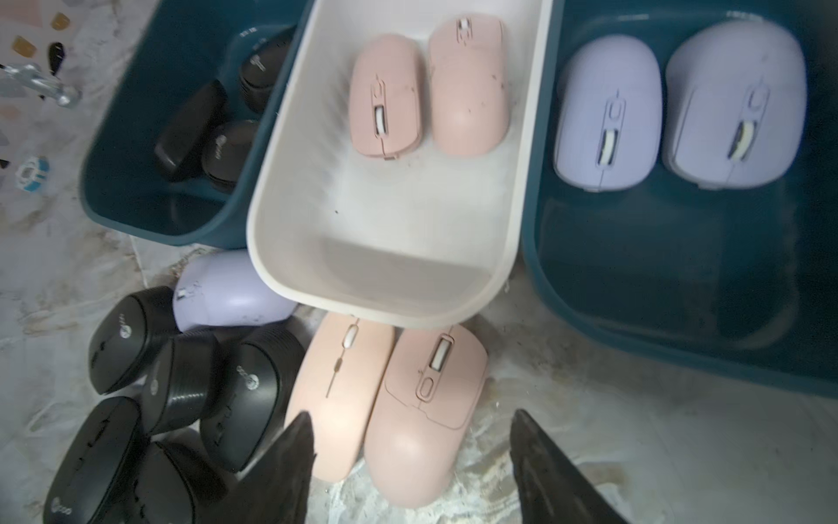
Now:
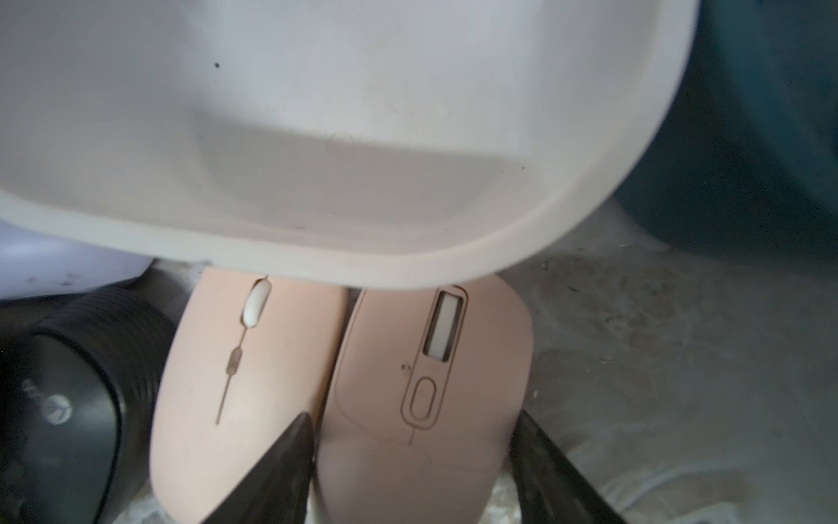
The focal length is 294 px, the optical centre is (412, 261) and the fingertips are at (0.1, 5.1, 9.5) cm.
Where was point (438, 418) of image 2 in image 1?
[433, 397]
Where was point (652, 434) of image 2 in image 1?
[565, 435]
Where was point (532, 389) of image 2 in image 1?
[495, 400]
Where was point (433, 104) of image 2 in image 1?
[445, 239]
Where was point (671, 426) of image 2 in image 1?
[577, 431]
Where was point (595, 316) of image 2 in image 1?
[532, 360]
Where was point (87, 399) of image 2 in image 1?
[266, 377]
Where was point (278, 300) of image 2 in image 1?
[361, 335]
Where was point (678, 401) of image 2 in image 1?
[580, 415]
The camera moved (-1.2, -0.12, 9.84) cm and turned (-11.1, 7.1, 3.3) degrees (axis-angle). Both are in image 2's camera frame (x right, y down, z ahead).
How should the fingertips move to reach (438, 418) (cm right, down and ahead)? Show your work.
Same point in image 1: (433, 397)
Lens distortion: small, but non-square pixels can throw off triangulation
Depth by eye ~ 8.5 cm
Right of the camera ~ 0.8 cm
Down from the camera ~ 4.3 cm
Offset = (right, down, depth) - fingertips = (0.8, 4.3, 8.5) - (0.1, 5.1, 9.5) = (0.7, -0.8, -1.0) cm
Between the fingers? maybe
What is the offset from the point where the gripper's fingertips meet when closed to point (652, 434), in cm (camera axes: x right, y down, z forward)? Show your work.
Same point in image 1: (565, 435)
Lens distortion: small
Without the rotation = (565, 435) rotated by (11.1, -7.1, -3.3) degrees = (518, 352)
Shift in x = 518 - 652 = -134 px
Pixels from centre = 518 - 412 = 106 px
Depth = (focal length * move right - pixels from centre * move ahead) / shift = (294 * (-1.2) - 106 * 9.84) / (-134) = (-352.8 - 1043.04) / (-134) = -1395.84 / (-134) = 10.4 cm
Right of the camera ~ 8.5 cm
Down from the camera ~ 5.7 cm
Offset = (right, down, depth) - fingertips = (8.5, 5.7, 10.4) - (0.1, 5.1, 9.5) = (8.4, 0.6, 0.9) cm
Between the fingers? no
